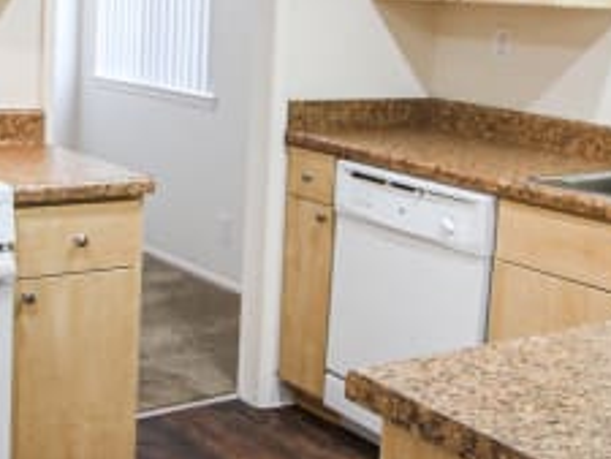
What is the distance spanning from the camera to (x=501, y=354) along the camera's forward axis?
135 cm

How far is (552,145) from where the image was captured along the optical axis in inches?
136

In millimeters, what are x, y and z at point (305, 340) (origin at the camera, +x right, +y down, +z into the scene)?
(4, 347, 3608)

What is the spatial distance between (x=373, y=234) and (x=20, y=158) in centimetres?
105

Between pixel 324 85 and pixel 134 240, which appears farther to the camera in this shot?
pixel 324 85

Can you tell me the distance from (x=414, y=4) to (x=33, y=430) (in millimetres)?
1997

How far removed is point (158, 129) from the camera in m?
5.33

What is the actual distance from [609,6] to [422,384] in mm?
2233

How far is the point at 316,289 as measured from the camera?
3546mm

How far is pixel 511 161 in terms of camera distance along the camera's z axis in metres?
3.19

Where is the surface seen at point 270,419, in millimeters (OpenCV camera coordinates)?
(-108, 600, 3657)

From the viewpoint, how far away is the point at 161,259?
17.7 ft

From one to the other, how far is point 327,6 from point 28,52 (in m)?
1.02

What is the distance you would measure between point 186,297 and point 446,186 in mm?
2072

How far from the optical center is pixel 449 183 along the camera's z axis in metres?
3.03

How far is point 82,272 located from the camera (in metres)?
2.57

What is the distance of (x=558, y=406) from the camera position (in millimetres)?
1177

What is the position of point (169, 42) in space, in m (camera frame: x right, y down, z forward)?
(-0.63, -0.88, 5.23)

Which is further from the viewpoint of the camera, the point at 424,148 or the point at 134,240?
the point at 424,148

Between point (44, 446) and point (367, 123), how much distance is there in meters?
1.65
